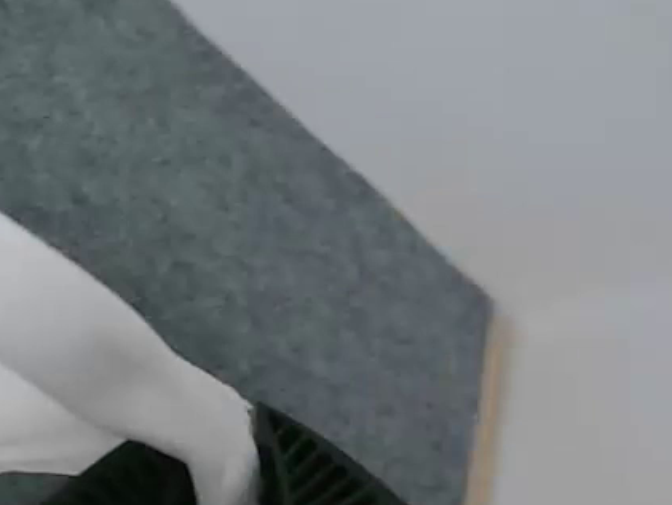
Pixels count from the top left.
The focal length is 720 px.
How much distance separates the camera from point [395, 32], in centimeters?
48.3 cm.
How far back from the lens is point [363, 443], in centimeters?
50.2 cm.
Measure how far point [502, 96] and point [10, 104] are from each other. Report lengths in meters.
0.312 m.
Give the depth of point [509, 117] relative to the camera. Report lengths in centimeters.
51.5 cm.
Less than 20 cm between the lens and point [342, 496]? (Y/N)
Y.
